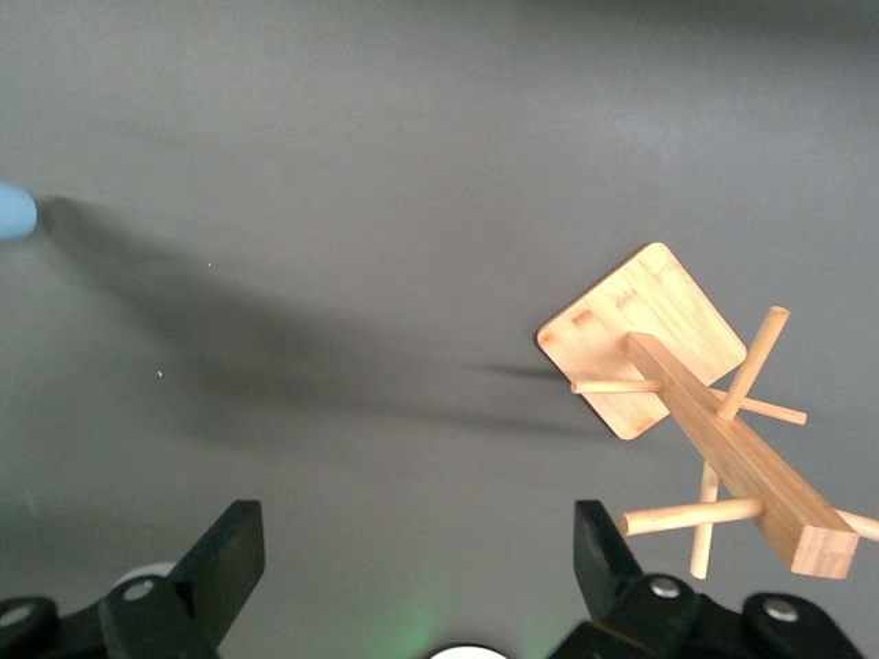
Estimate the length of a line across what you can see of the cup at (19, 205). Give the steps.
Real size ≈ 5.7 cm
Opposite edges: (19, 187), (19, 239)
Apparent size = 239 - 187 = 52 px
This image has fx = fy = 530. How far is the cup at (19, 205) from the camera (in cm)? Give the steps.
Depth = focal length * real size / apparent size = 530 * 5.7 / 52 = 58.1 cm
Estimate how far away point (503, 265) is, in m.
0.56
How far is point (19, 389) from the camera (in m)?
0.65
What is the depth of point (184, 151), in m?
0.56
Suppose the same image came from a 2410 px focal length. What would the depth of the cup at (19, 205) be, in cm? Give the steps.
Depth = focal length * real size / apparent size = 2410 * 5.7 / 52 = 264.2 cm
